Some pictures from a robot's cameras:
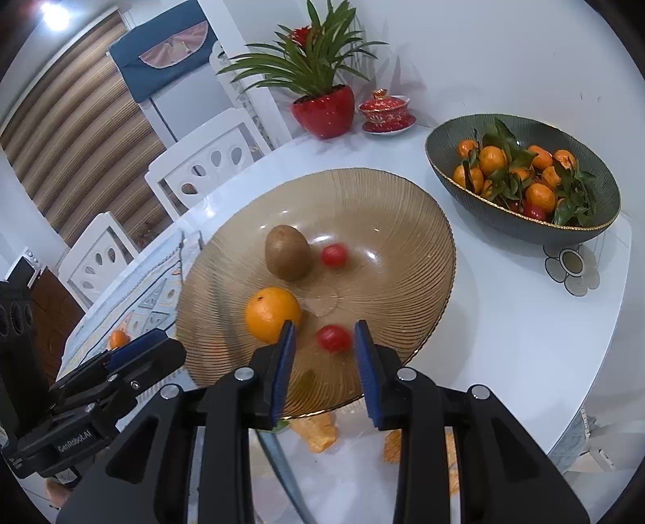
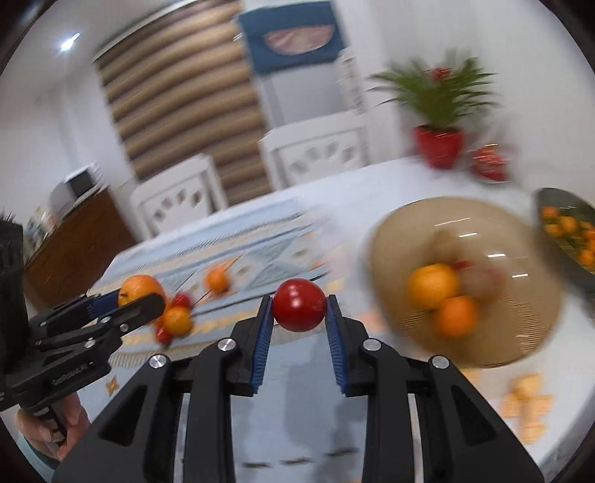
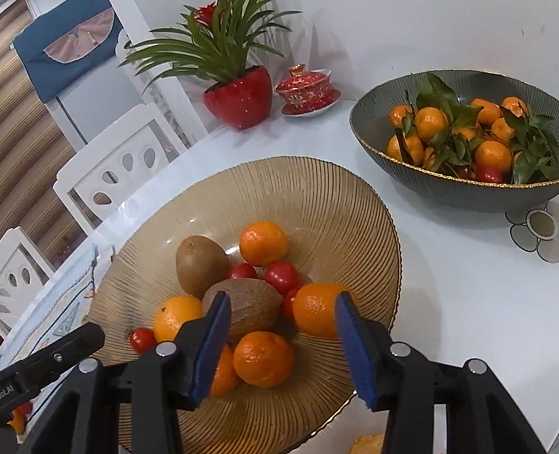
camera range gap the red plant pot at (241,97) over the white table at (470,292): 13.2 in
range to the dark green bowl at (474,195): 6.1 in
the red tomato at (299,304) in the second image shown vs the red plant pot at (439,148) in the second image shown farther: The red plant pot
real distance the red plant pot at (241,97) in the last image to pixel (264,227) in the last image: 14.9 in
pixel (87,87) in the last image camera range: 31.6 in
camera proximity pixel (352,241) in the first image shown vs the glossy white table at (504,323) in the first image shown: The glossy white table at (504,323) in the first image shown
